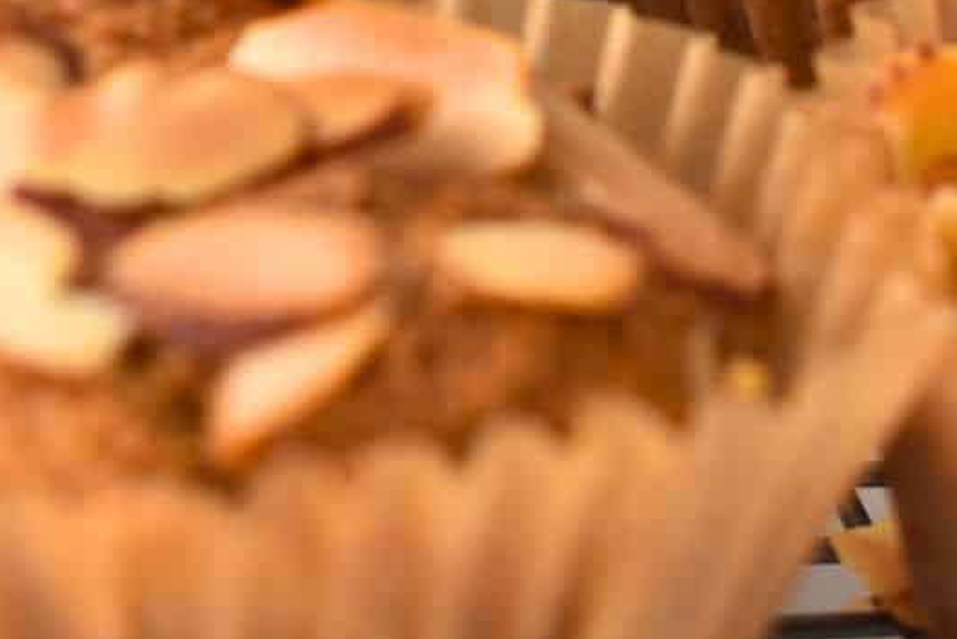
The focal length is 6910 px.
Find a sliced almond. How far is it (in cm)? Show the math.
Location: (244, 268)
Edges: (104, 279), (382, 257)
Span in the image = √((382 - 104)² + (279 - 257)²) = 279 px
Physical span ≈ 1.4 cm
Depth = focal length × physical span / span in the image = 6910 × 1.4 / 279 = 34.7 cm
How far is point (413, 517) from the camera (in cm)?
32.6
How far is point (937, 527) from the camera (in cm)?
35.6
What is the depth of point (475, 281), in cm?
33.9
